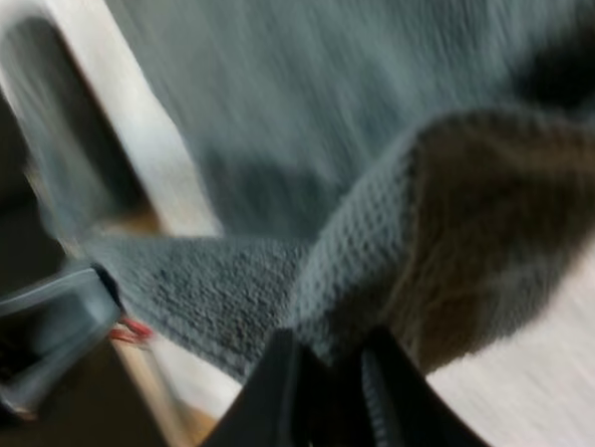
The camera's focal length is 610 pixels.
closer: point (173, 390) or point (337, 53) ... point (337, 53)
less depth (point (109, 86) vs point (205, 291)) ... point (205, 291)
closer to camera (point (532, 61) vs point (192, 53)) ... point (532, 61)
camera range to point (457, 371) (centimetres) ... 22.7
